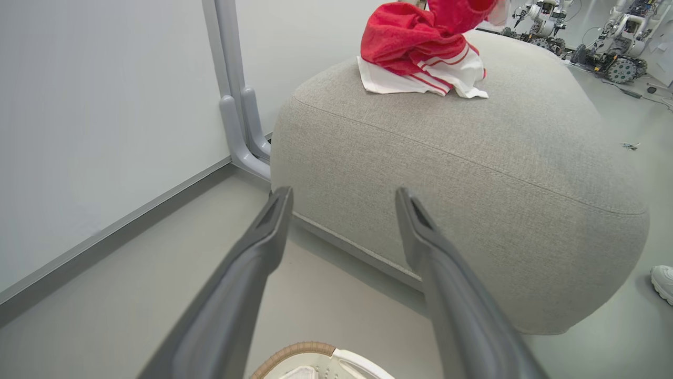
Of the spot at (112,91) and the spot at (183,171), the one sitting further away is the spot at (183,171).
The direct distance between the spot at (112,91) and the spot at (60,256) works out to 12.0 inches.
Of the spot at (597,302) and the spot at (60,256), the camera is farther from the spot at (60,256).
